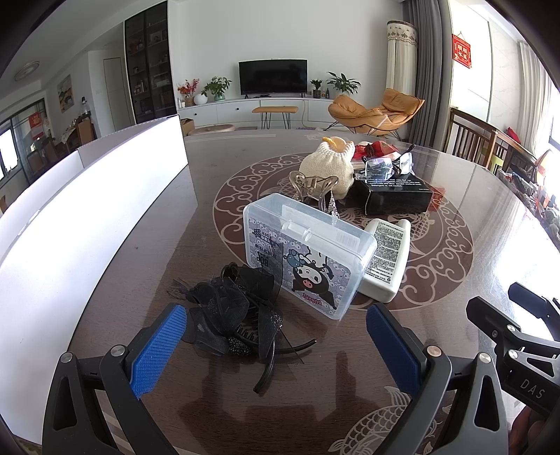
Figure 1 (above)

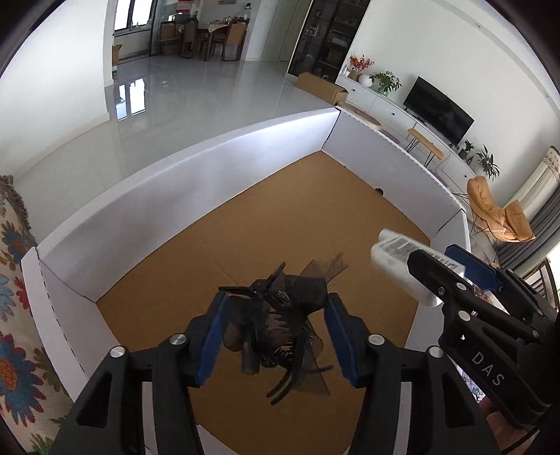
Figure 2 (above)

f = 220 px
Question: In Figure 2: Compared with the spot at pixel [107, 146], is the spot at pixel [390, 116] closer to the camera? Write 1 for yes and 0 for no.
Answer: 0

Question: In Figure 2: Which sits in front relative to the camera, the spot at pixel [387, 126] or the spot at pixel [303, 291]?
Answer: The spot at pixel [303, 291].

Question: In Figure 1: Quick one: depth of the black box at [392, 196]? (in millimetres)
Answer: About 215mm.

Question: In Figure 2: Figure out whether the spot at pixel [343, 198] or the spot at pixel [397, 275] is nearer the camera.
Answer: The spot at pixel [397, 275].

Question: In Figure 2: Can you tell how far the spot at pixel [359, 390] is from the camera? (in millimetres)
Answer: About 170mm.

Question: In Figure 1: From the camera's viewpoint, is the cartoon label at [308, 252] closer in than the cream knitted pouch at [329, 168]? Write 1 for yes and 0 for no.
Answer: 1

